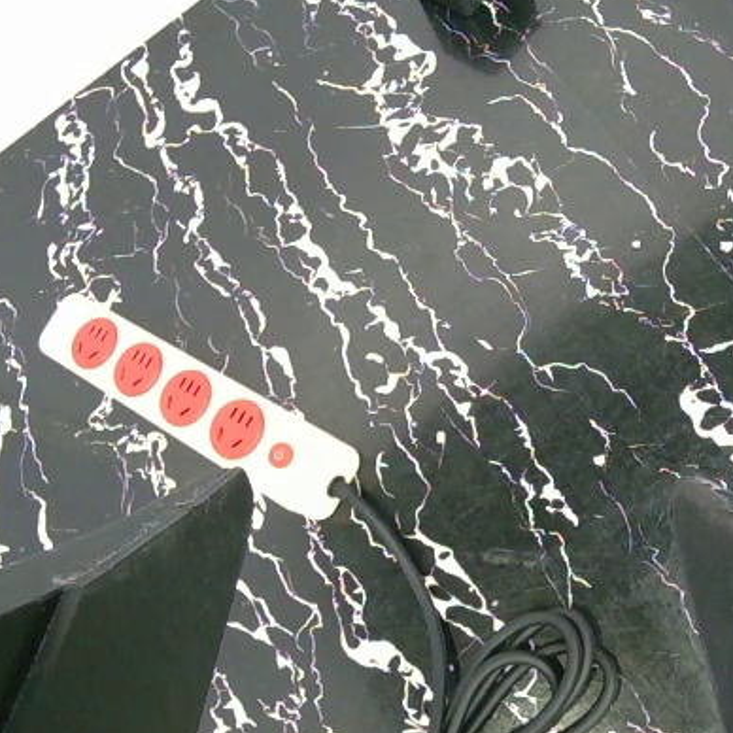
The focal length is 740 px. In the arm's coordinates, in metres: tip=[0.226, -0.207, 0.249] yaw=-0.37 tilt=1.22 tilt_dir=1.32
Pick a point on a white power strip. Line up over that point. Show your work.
White power strip: at (195, 412)
Going straight down, the gripper lands at: (604, 593)
Gap right in the image ~ -0.231 m
Gap up in the image ~ 0.103 m
Image right, in the arm's axes = (cos(yaw), sin(yaw)) = (cos(-0.37), sin(-0.37)) = (0.932, -0.362)
Image up, in the arm's axes = (-sin(yaw), cos(yaw)) = (0.362, 0.932)
Move = gap right * image right + gap up * image up = -0.231 * (0.932, -0.362) + 0.103 * (0.362, 0.932) = (-0.178, 0.180) m
New position = tip + move = (0.226, -0.207) + (-0.178, 0.180) = (0.048, -0.027) m
Length of the move = sqrt((-0.178)**2 + 0.180**2) = 0.253 m
Lined up before moving (within 0.02 m)? 0.253 >= 0.02, so no
